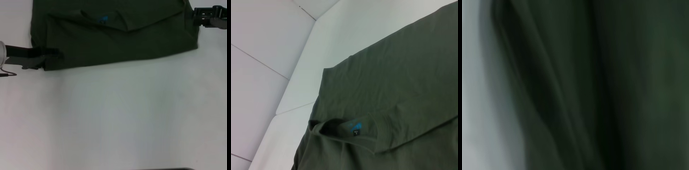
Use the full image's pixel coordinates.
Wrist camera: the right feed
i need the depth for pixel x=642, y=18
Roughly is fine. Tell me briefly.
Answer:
9 in.
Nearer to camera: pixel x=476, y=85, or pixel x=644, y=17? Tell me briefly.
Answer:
Pixel x=476, y=85 is closer to the camera.
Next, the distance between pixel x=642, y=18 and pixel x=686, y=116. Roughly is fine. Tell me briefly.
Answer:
Looks like 2 in.
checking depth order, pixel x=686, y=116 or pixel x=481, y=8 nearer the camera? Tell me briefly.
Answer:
Pixel x=481, y=8 sits closer.
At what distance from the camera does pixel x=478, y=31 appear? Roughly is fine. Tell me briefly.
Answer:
Roughly 7 in from the viewpoint.
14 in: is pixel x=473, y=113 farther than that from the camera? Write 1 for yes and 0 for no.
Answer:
0
